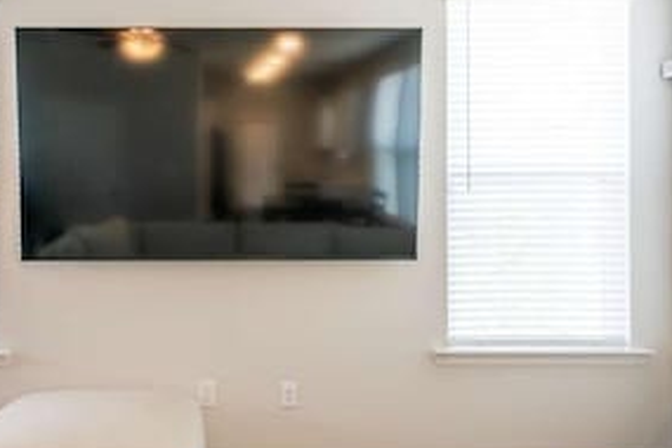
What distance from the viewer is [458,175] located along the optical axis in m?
3.25

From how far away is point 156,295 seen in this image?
3045 millimetres

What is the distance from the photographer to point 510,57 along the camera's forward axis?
10.7 feet

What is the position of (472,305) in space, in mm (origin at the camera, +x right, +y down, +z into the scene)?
(625, 388, 3261)

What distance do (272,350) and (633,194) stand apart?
1.87m

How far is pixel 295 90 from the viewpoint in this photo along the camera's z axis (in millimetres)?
3032

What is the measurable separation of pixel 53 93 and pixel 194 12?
2.49 ft

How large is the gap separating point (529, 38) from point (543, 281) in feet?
3.77

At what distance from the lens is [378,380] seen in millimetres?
3191

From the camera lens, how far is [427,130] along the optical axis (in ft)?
10.6

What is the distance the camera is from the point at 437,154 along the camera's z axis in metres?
3.24

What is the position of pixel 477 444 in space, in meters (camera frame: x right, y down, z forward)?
(0.64, 1.05, 3.24)

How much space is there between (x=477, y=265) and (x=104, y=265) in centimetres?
177

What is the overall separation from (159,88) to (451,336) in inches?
70.7

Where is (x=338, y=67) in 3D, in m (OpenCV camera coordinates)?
(-0.01, -0.72, 3.06)

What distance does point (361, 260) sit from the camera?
315 cm

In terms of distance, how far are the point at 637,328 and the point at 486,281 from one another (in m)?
0.76

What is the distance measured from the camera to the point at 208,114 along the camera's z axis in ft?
9.74
